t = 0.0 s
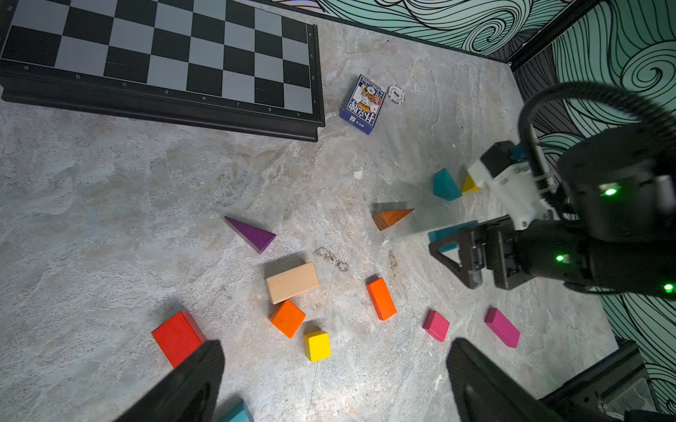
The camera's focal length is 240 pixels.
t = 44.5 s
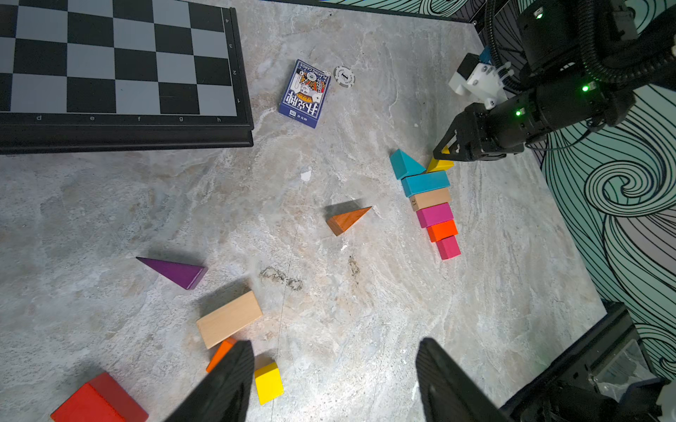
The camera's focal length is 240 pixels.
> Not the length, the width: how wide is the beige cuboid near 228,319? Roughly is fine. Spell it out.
three centimetres
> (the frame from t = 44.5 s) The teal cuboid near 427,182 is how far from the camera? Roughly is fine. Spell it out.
forty centimetres
